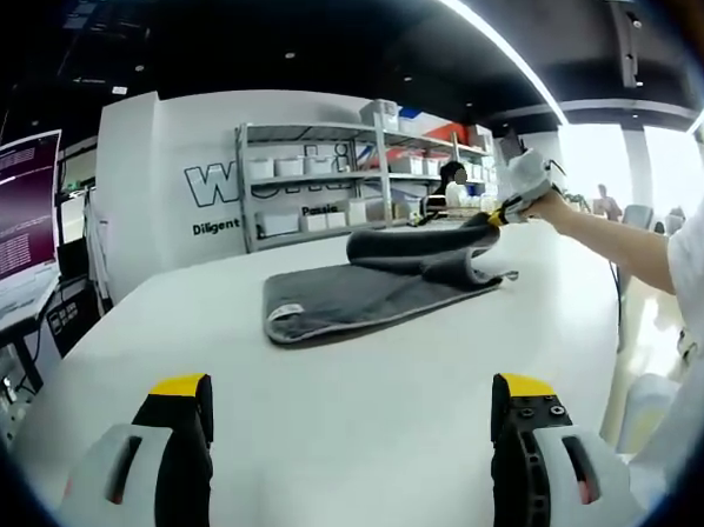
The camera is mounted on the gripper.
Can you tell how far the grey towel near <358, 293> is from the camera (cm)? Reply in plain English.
The camera depth at the grey towel near <358, 293> is 38.0 centimetres.

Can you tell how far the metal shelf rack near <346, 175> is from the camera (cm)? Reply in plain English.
The camera depth at the metal shelf rack near <346, 175> is 255.2 centimetres.

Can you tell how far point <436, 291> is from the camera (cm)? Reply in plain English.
The camera depth at point <436, 291> is 34.9 centimetres.

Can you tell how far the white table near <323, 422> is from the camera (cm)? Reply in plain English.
The camera depth at the white table near <323, 422> is 14.4 centimetres.

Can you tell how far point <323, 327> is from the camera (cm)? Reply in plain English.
The camera depth at point <323, 327> is 26.9 centimetres.

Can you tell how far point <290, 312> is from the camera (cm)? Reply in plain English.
The camera depth at point <290, 312> is 32.4 centimetres.

